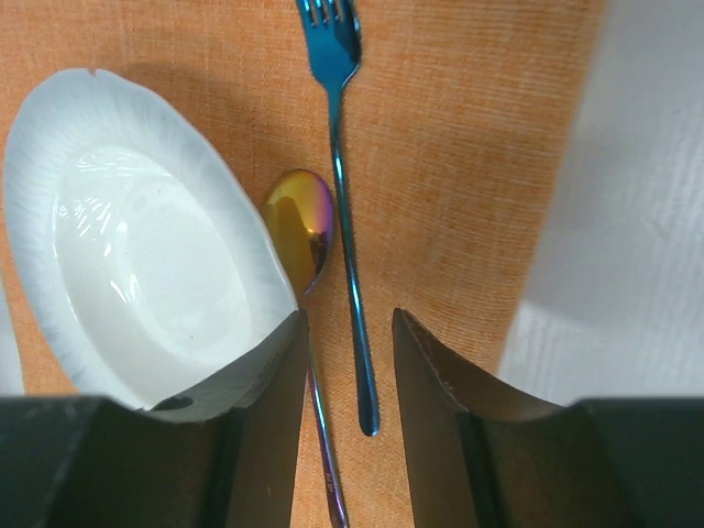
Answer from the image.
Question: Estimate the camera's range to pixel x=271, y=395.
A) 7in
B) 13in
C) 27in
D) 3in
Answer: D

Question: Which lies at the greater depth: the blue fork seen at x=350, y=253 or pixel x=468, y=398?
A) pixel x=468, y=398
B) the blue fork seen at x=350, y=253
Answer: B

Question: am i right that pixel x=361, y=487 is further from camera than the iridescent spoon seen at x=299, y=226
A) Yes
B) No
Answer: A

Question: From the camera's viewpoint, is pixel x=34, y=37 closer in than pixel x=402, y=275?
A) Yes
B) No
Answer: B

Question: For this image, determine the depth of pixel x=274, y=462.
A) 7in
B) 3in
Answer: B

